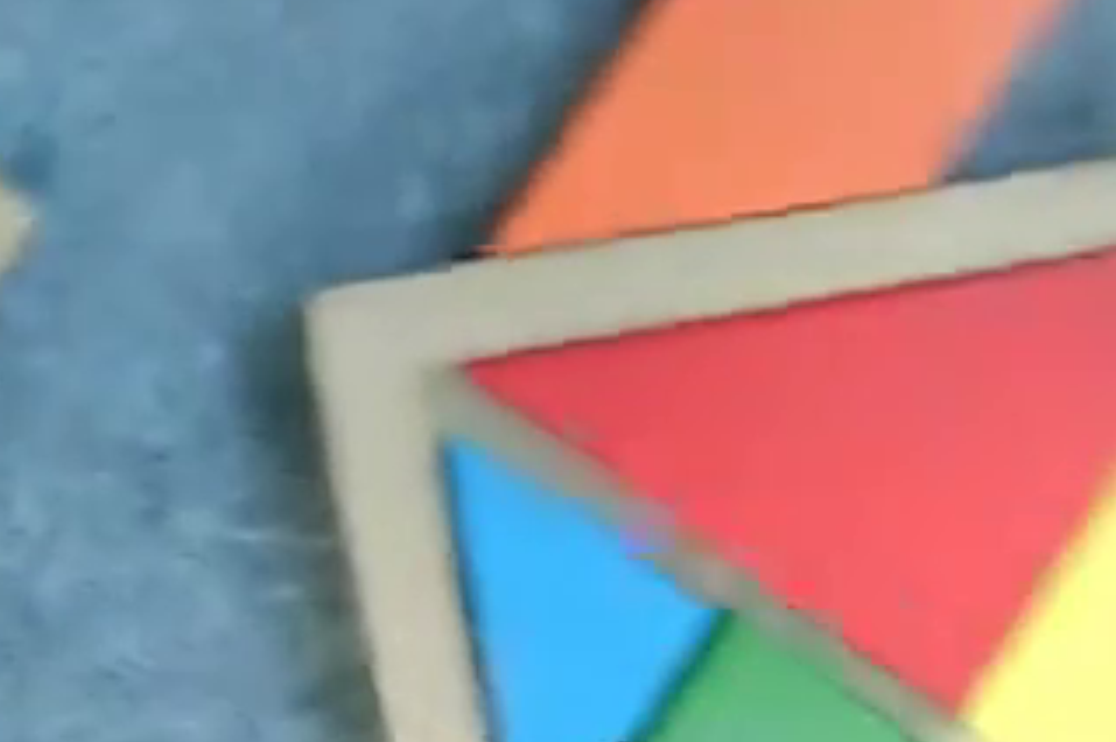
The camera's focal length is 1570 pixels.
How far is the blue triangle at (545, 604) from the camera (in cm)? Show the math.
True span ≈ 2.1 cm
Opposite edges: (471, 620), (667, 580)
Span in pixels = √((667 − 471)² + (620 − 580)²) = 200 px
Depth = focal length × true span / span in pixels = 1570 × 2.1 / 200 = 16.5 cm
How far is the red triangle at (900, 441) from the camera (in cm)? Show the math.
True span ≈ 4.7 cm
Opposite edges: (875, 294), (947, 704)
Span in pixels = √((947 − 875)² + (704 − 294)²) = 416 px
Depth = focal length × true span / span in pixels = 1570 × 4.7 / 416 = 17.7 cm
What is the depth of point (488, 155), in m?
0.168
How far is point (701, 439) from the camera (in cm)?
17.0
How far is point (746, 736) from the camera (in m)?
0.175
